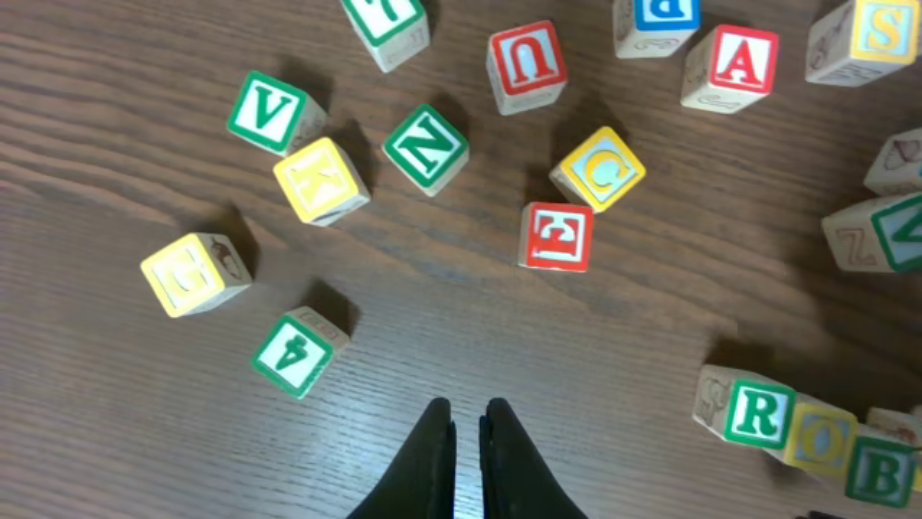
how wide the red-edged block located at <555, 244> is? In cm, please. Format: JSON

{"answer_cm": 3.1}

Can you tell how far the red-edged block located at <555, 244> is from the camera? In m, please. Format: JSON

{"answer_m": 0.214}

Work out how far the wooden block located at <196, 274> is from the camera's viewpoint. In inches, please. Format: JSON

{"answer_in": 8.4}

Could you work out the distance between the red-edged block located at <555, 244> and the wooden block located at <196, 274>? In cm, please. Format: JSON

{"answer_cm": 16.5}

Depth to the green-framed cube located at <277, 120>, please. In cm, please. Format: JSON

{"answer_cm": 21.4}

